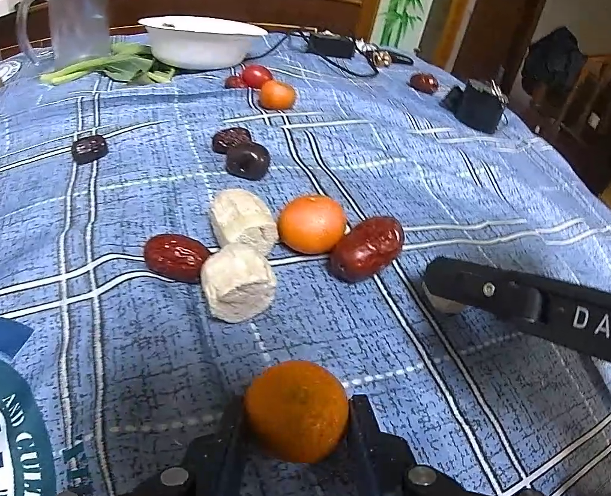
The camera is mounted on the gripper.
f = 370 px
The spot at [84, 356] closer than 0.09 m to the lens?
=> no
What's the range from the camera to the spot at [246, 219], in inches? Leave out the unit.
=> 6.6
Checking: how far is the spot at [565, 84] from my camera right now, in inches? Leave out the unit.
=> 87.1
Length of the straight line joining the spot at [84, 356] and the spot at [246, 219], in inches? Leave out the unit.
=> 3.7
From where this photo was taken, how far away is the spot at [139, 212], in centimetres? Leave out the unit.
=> 19.1
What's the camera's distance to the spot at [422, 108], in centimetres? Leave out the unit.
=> 41.0
